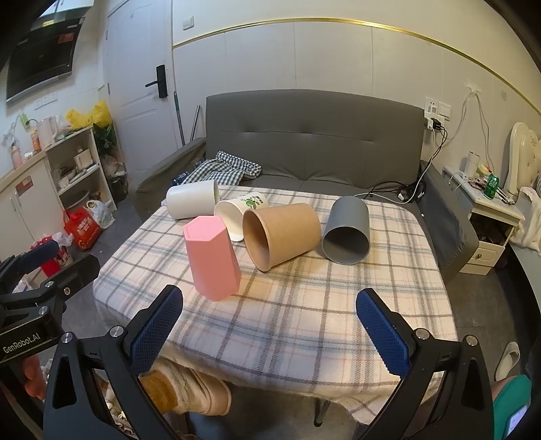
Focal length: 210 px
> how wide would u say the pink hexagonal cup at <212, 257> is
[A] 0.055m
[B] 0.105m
A
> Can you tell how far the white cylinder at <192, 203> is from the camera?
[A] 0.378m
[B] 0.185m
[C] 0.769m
A
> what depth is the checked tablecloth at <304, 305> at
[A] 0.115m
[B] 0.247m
B
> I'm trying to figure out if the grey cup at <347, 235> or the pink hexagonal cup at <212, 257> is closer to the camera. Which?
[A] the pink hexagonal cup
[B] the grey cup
A
